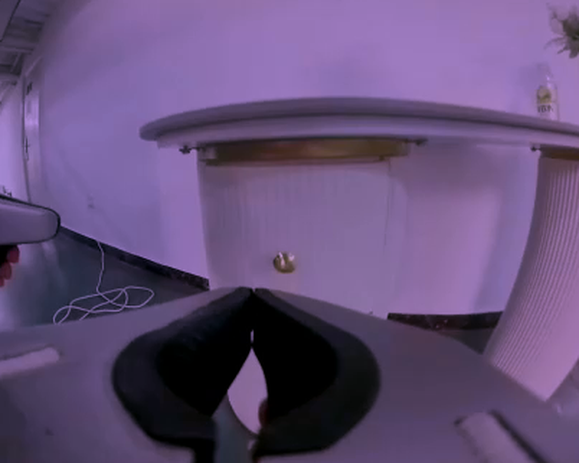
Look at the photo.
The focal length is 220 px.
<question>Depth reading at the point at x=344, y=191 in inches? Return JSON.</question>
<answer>{"answer_in": 9.6}</answer>
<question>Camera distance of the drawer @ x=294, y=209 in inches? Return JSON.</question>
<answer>{"answer_in": 9.7}</answer>
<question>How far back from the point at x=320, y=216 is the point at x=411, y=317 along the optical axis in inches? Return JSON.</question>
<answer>{"answer_in": 24.3}</answer>
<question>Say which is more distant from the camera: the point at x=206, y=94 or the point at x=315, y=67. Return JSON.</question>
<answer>{"answer": "point at x=206, y=94"}</answer>
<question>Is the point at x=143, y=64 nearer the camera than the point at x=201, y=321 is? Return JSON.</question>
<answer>{"answer": false}</answer>
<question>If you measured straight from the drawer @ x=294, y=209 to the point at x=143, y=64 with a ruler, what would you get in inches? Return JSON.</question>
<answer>{"answer_in": 49.1}</answer>
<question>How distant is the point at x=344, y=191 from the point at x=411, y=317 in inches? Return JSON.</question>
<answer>{"answer_in": 34.0}</answer>
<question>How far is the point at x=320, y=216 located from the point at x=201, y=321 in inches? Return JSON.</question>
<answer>{"answer_in": 7.5}</answer>
